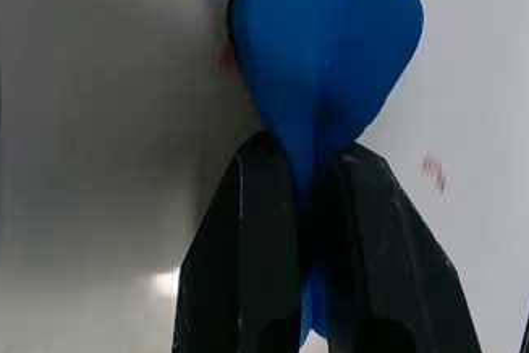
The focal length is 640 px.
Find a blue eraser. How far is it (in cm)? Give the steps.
Position in the image: (325, 39)
Edge pixels: (228, 18), (377, 110)
Span in the image = √((377 - 228)² + (110 - 18)²) = 175 px
True span ≈ 3.3 cm
Distance = focal length · true span / span in the image = 640 · 3.3 / 175 = 12.1 cm
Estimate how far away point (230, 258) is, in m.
0.088
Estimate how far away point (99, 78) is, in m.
0.116
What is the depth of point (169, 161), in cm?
12.9
